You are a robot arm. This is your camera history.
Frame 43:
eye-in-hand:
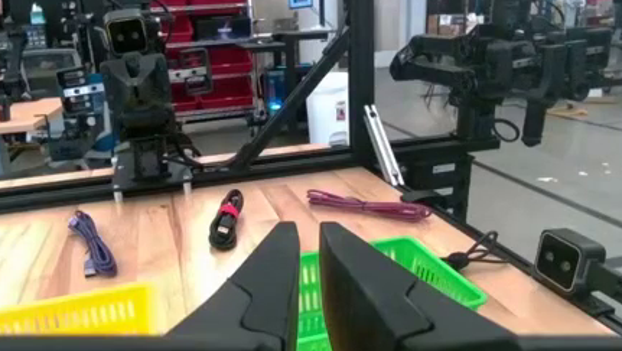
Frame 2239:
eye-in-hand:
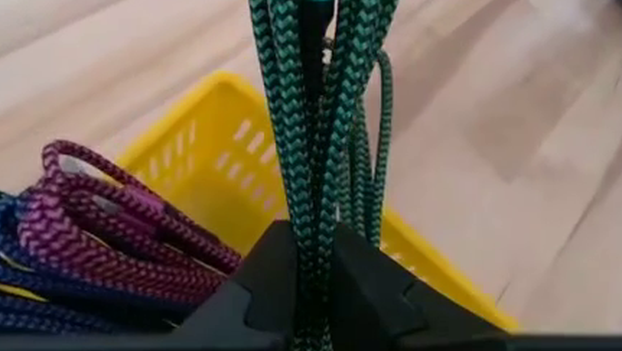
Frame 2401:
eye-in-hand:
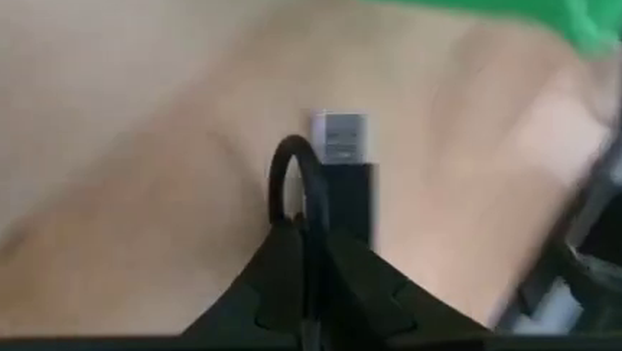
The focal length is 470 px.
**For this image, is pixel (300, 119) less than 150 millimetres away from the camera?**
Yes

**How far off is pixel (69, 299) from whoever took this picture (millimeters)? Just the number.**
93

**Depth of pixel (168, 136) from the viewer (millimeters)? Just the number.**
100

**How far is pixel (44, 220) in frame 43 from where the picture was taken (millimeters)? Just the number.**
651

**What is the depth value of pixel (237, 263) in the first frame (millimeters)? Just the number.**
532

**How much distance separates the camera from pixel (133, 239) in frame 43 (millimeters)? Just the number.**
591

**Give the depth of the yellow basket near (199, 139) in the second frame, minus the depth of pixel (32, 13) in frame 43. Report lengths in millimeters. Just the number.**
-3491

